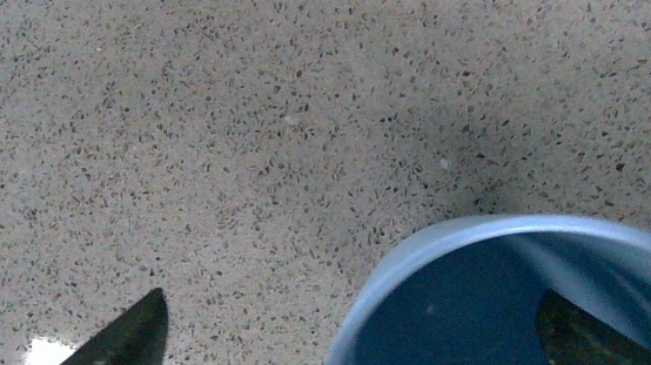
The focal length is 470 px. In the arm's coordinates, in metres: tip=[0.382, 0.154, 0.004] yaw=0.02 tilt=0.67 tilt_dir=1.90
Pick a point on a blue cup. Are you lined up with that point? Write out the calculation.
Blue cup: pixel (451, 299)
Going straight down, the gripper lands at: (344, 306)
Gap right in the image ≈ 0.030 m
Gap up in the image ≈ -0.004 m
Image right, in the arm's axes = (cos(yaw), sin(yaw)) = (cos(0.02), sin(0.02)) = (1.000, 0.020)
Image up, in the arm's axes = (-sin(yaw), cos(yaw)) = (-0.020, 1.000)
Move = gap right × image right + gap up × image up = 0.030 × (1.000, 0.020) + (-0.004) × (-0.020, 1.000) = (0.030, -0.003) m
Goal = tip + move = (0.382, 0.154) + (0.030, -0.003) = (0.412, 0.151) m
Distance to move = √(0.030² + (-0.003)²) = 0.030 m
Lined up (within 0.02 m)? 0.030 ≥ 0.02, so no
